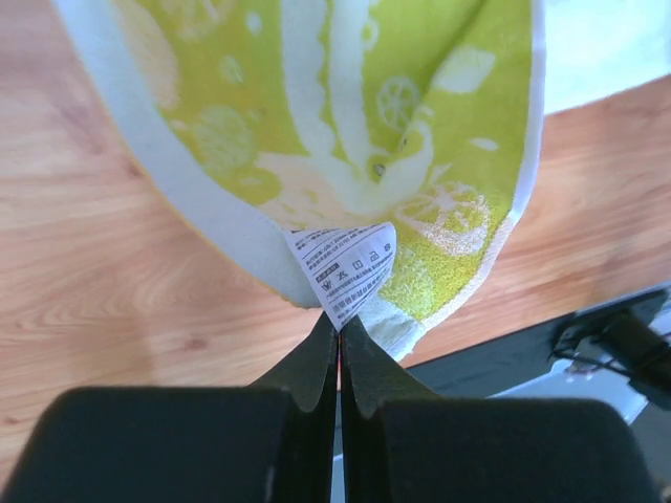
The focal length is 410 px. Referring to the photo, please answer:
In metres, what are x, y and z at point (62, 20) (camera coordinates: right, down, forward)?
(-0.120, -0.100, 0.173)

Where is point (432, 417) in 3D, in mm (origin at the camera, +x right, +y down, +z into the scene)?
(7, 13, 32)

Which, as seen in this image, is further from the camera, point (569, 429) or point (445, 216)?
point (445, 216)

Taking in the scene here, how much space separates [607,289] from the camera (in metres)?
0.511

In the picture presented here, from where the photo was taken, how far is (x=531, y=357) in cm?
53.1

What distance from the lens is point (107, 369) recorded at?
0.947 ft

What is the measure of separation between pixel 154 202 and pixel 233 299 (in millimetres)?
92

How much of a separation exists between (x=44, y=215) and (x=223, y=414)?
23.8cm

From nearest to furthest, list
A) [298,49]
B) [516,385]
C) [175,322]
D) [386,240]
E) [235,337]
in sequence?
[386,240]
[298,49]
[175,322]
[235,337]
[516,385]

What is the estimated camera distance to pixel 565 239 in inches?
16.21

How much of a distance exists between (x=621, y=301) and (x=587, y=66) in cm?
38.6

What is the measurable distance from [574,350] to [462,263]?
488 millimetres

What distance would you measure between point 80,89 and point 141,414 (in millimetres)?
210

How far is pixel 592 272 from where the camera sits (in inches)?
18.65

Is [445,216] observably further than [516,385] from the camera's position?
No

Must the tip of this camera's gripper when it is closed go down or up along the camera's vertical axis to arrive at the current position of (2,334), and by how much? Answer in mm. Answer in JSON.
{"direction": "down", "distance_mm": 28}

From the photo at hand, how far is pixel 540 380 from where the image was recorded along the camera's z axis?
0.585 m

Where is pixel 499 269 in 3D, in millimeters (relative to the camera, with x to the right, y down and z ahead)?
(153, 15, 399)

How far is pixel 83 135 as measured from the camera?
0.201 metres

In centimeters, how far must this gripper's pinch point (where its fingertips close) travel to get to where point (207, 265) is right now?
15.2

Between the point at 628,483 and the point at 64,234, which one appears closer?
the point at 628,483

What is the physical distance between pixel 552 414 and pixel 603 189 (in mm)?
431

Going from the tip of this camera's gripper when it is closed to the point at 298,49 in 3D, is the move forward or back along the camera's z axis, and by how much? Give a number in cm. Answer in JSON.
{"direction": "forward", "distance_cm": 5.1}

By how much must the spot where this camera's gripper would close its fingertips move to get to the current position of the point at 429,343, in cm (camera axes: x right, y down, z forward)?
(9.1, 7.2, 27.6)

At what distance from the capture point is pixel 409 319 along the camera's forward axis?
0.148 metres

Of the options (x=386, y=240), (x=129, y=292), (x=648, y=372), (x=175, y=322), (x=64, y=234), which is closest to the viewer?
(x=386, y=240)

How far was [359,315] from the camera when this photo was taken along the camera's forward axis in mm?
134
